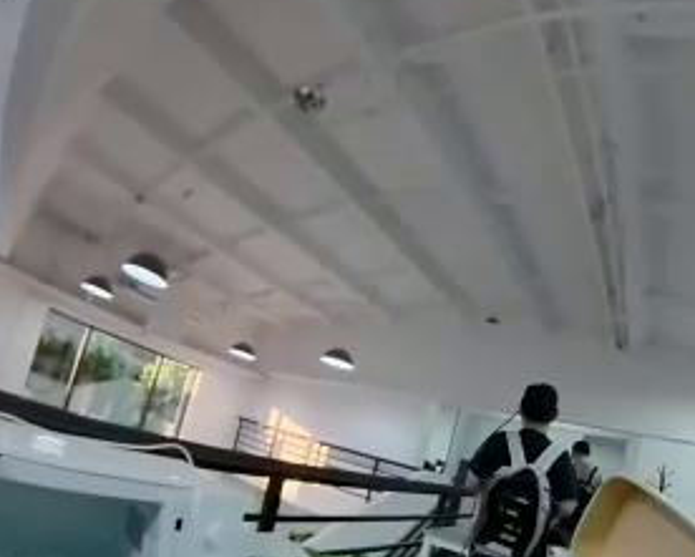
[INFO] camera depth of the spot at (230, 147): 485 cm
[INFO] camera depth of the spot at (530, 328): 560 cm
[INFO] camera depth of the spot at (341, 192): 454 cm
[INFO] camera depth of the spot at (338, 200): 500 cm
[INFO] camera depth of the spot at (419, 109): 305 cm
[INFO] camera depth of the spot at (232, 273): 737 cm
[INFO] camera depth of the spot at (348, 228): 550 cm
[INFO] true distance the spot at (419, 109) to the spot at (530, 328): 402 cm
